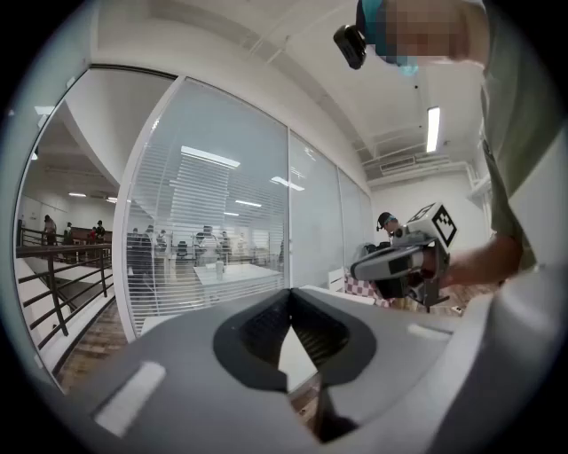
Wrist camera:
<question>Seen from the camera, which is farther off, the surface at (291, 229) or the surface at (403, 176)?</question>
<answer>The surface at (403, 176) is further.</answer>
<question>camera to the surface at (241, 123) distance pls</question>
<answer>I'd say 0.89 meters.</answer>
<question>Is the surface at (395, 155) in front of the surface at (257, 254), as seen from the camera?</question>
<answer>No.</answer>
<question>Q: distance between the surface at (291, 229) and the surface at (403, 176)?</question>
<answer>Close to 3.48 meters.</answer>
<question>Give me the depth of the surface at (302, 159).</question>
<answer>1.35 meters or so.</answer>
